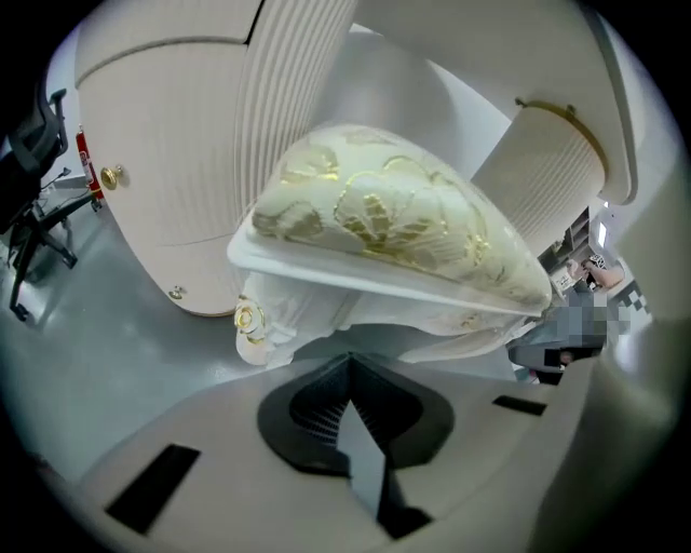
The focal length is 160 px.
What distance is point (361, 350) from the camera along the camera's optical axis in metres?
0.421

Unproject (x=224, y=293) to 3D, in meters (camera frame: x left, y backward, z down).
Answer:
(0.262, -0.300, 0.040)

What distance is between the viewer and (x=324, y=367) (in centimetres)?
8.7

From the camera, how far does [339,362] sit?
3.71 inches

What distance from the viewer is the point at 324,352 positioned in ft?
1.265

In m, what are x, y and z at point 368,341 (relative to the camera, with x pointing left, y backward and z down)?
(-0.065, -0.444, 0.193)

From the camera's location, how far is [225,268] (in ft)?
0.836

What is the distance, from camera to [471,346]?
0.765ft

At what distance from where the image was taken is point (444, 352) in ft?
0.959

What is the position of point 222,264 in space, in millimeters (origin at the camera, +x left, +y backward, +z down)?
(216, -245, -19)

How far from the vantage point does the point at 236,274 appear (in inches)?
11.11

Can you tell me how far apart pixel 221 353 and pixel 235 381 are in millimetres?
74

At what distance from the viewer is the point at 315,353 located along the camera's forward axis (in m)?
0.378
